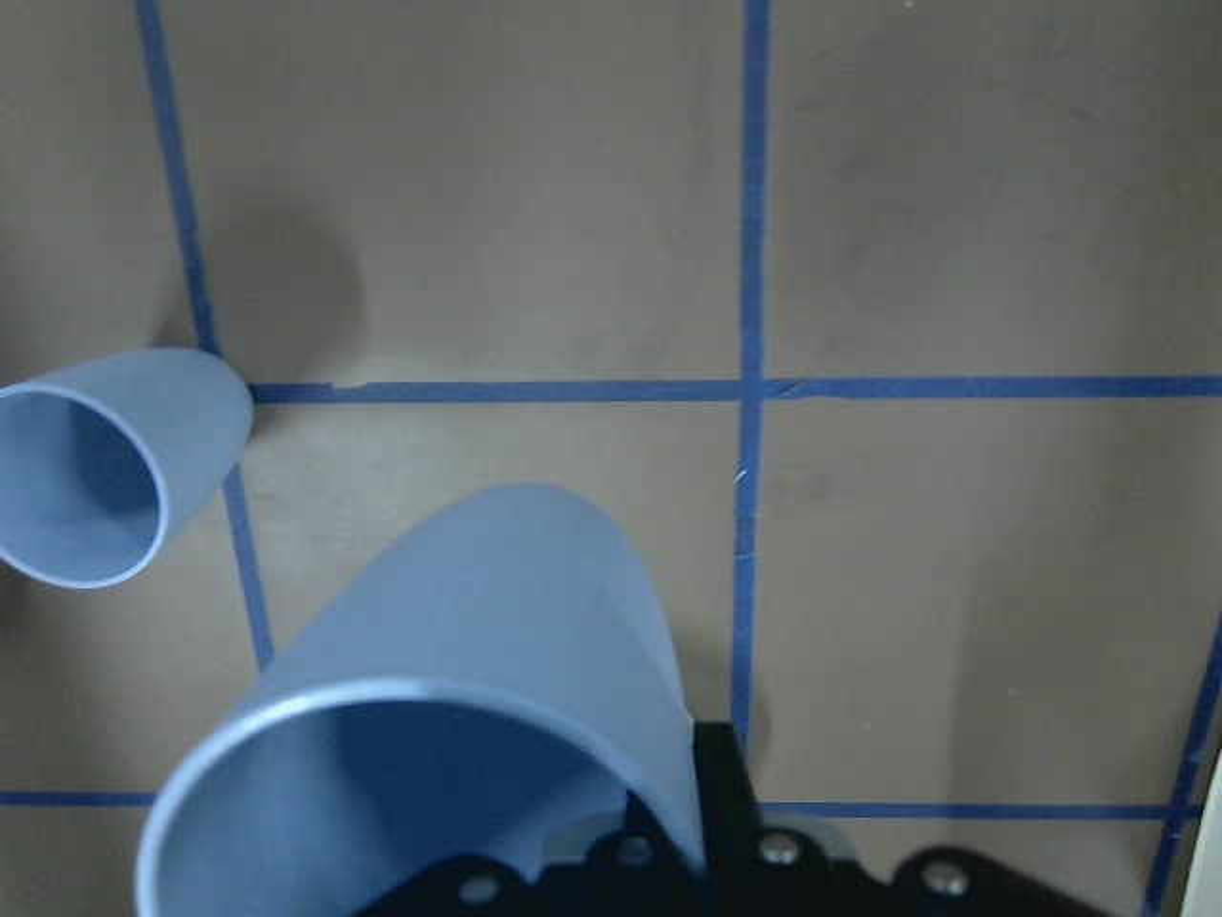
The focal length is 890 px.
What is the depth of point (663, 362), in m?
0.40
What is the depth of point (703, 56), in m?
0.35
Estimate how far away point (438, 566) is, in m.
0.15
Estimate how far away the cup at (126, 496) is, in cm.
34.7
